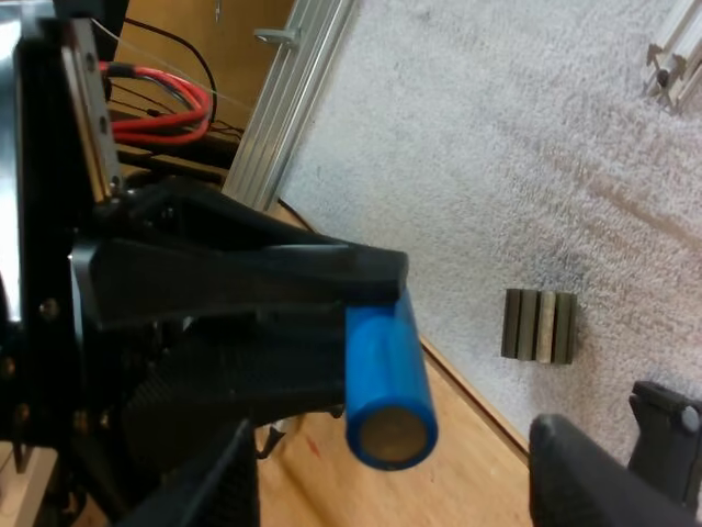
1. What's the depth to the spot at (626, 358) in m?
0.368
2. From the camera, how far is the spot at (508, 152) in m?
0.445
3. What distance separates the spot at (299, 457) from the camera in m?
0.586
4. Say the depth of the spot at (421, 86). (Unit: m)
0.518
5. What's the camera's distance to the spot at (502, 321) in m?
0.433
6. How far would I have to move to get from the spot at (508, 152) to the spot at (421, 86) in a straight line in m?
0.109
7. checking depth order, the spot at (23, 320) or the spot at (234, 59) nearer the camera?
spot at (23, 320)
